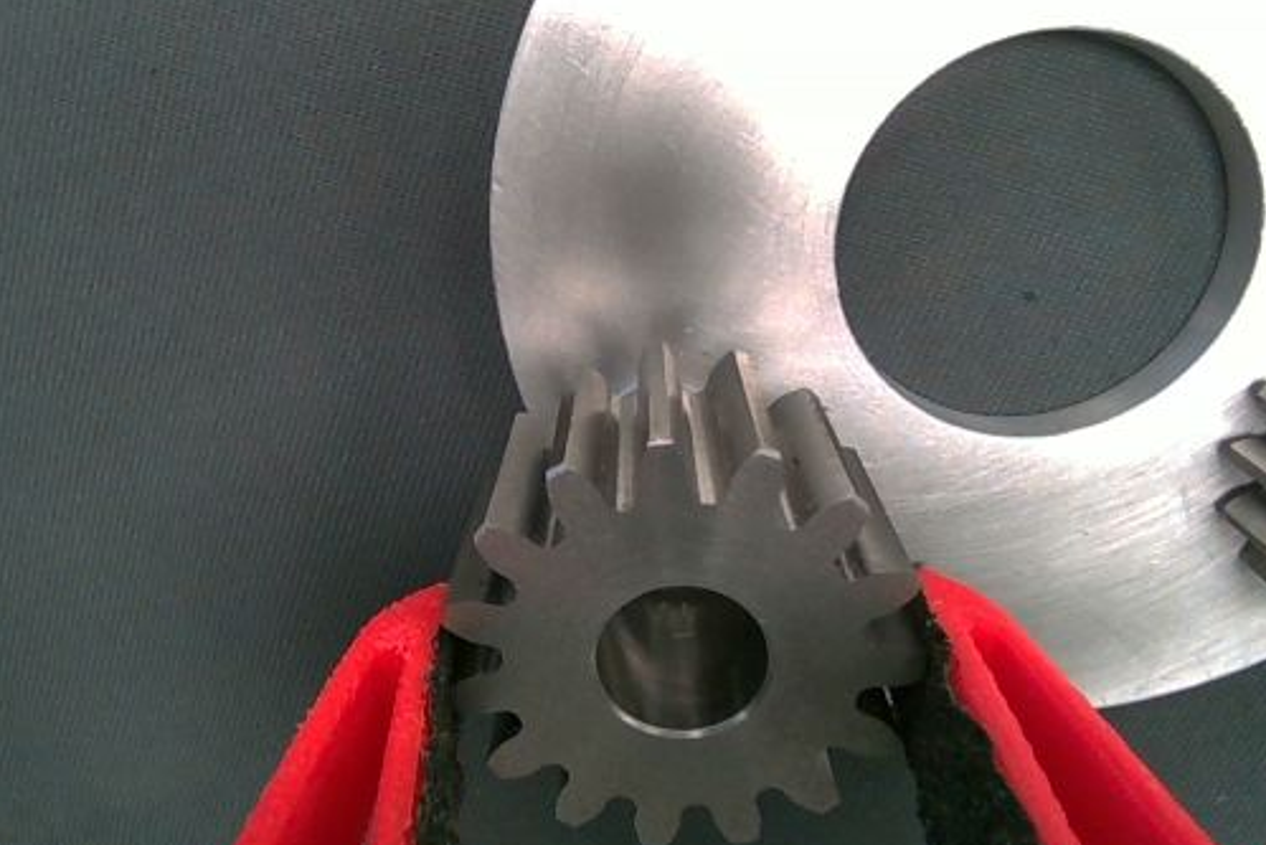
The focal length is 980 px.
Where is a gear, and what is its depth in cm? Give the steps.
Position in the image: (696, 622)
Edge pixels: (468, 712), (877, 507)
Apparent size = sqrt((877 - 468)**2 + (712 - 507)**2) = 457 px
True size ~ 4.0 cm
Depth = focal length * true size / apparent size = 980 * 4.0 / 457 = 8.6 cm
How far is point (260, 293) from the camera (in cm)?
14.3
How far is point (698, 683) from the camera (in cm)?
9.1
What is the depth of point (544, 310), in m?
0.129
